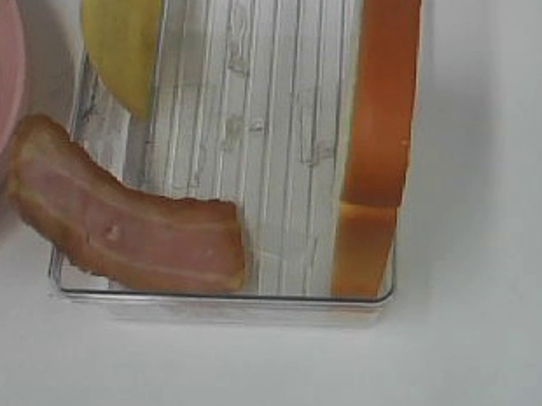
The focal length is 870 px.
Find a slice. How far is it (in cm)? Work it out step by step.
Position in the image: (149, 242)
Edges: (10, 168), (244, 276)
Span in the image = √((244 − 10)² + (276 − 168)²) = 258 px
True span ≈ 10.7 cm
Depth = focal length × true span / span in the image = 870 × 10.7 / 258 = 36.1 cm
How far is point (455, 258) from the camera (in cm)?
39.4
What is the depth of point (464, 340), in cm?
38.3
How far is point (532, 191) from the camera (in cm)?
40.4
